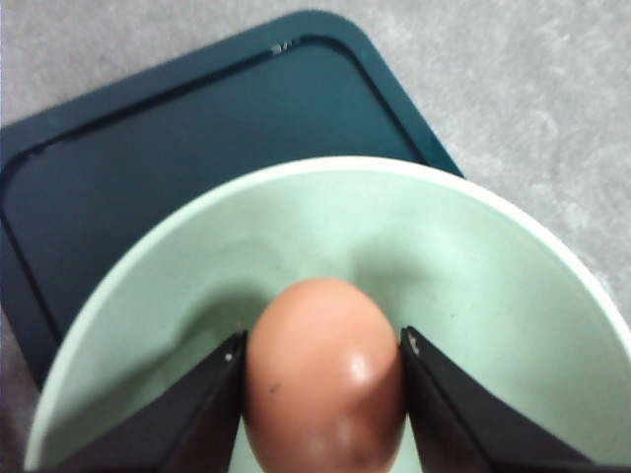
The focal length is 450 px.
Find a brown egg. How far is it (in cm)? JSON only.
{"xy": [325, 403], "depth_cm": 9.4}
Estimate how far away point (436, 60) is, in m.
0.203
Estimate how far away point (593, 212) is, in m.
0.189
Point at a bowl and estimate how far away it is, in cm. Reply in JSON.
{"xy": [456, 265], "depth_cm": 13.5}
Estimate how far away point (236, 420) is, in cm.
10.8
